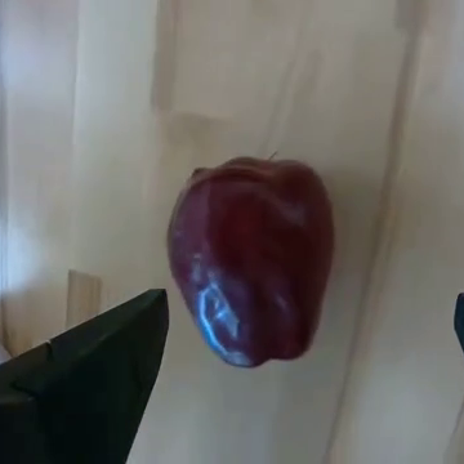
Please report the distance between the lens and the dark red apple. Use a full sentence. Judging by eye, the dark red apple is 6 inches from the camera.
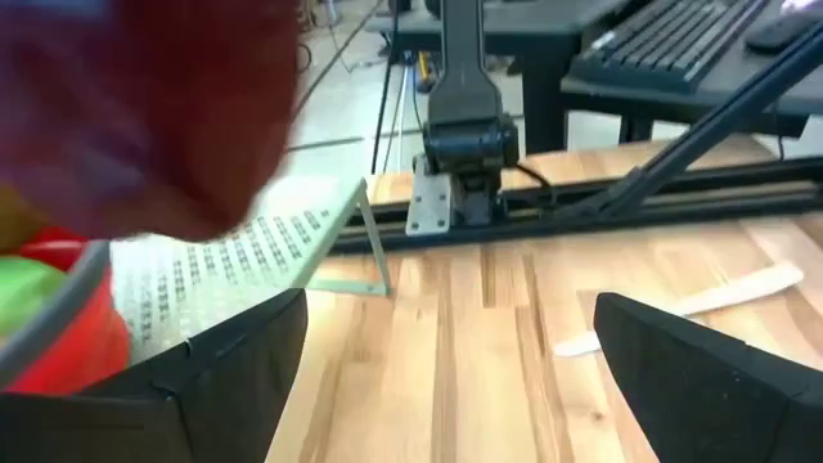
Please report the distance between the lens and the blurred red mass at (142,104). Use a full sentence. Judging by eye, the blurred red mass at (142,104) is 3 inches from the camera.
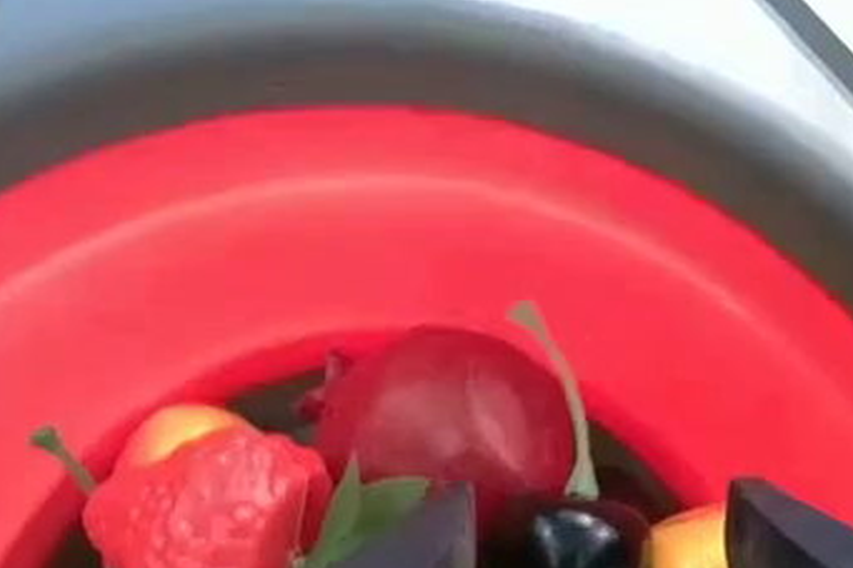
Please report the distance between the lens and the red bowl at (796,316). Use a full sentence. Judging by eye, the red bowl at (796,316) is 5 inches from the camera.
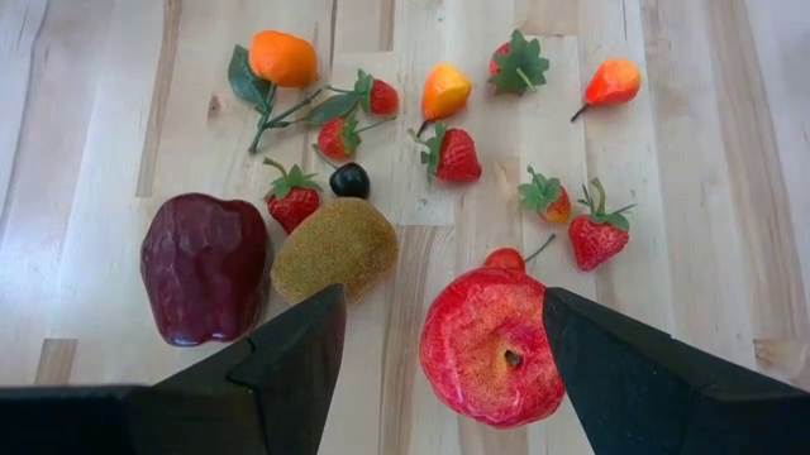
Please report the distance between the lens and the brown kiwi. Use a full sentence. Judging by eye, the brown kiwi is 8 inches from the camera.
